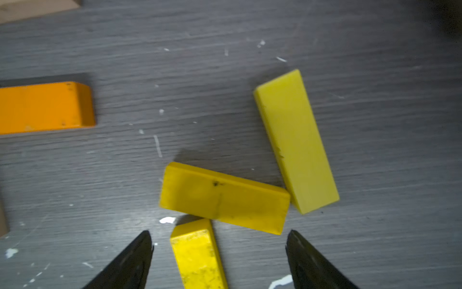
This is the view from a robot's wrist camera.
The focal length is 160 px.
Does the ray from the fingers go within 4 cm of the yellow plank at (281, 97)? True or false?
False

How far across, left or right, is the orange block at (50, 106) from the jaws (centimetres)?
Left 11.9 cm

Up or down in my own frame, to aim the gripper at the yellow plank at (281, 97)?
Up

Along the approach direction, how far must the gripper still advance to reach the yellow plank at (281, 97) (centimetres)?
Approx. 4.6 cm

